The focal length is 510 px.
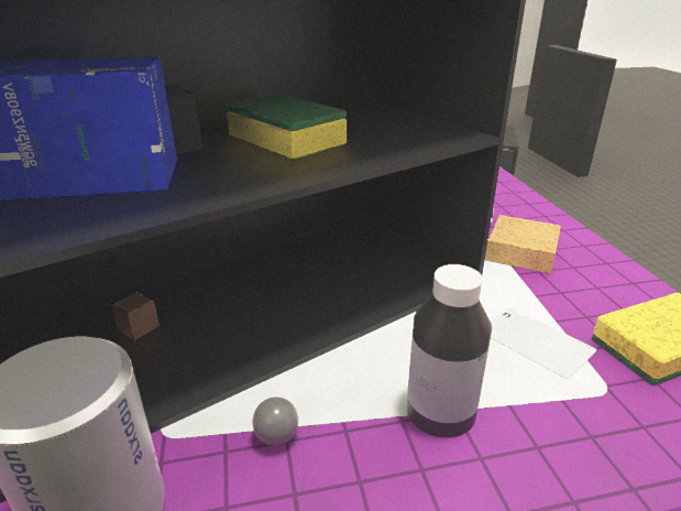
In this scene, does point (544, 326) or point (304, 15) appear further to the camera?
point (304, 15)

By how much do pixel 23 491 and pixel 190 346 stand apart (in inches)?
7.79

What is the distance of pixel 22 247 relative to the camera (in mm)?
279

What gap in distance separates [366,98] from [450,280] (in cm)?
32.9

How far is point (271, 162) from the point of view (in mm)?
399

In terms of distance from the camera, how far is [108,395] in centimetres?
24.7

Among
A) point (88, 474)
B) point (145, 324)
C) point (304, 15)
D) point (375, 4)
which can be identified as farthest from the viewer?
point (375, 4)

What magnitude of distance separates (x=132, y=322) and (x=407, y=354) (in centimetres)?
23.6

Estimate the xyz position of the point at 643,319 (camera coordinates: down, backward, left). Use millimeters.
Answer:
(55, -433, -259)

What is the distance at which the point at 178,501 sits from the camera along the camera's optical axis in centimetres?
31.7

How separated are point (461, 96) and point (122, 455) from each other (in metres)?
0.401

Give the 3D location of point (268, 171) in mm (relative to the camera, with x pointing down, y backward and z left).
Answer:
(-63, -381, 54)

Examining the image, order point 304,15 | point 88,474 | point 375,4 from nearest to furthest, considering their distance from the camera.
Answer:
point 88,474, point 304,15, point 375,4

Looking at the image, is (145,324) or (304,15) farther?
(304,15)

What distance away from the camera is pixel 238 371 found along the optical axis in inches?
16.06

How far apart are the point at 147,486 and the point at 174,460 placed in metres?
0.057

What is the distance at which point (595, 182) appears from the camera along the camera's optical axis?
8.248 feet

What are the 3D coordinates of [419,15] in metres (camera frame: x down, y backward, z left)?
(-0.232, -0.491, -0.077)

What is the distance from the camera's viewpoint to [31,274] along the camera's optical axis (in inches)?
17.63

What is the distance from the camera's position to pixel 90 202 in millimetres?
332

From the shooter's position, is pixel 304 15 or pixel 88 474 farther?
pixel 304 15

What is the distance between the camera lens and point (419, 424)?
1.188ft

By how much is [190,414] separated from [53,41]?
0.301 m
